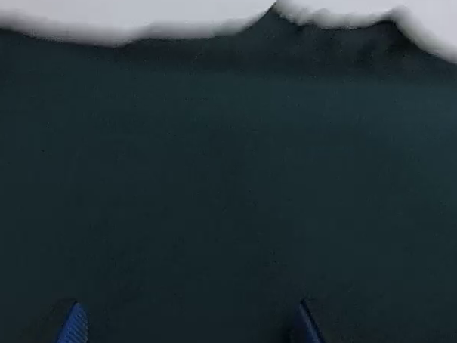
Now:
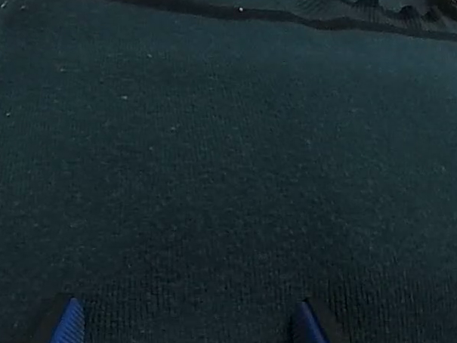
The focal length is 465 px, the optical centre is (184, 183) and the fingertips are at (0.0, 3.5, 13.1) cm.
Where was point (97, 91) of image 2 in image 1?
[62, 135]
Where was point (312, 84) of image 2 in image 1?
[270, 122]
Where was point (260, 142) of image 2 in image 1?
[222, 175]
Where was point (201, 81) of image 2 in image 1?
[162, 122]
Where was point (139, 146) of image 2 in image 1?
[105, 182]
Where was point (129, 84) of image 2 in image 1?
[92, 127]
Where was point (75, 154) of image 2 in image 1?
[41, 191]
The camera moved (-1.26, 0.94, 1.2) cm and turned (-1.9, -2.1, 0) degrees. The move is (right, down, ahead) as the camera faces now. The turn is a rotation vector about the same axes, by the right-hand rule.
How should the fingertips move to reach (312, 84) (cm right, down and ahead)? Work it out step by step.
Same point in image 1: (270, 122)
Lens distortion: too large to triangulate
Estimated depth ≈ 18.2 cm
Right of the camera ≈ 5.2 cm
Down from the camera ≈ -4.0 cm
From the fingertips = (right, down, depth) - fingertips = (5.2, -4.0, 18.2) - (0.0, 3.5, 13.1) = (5.2, -7.5, 5.1) cm
Is that point where the fingertips would close? no
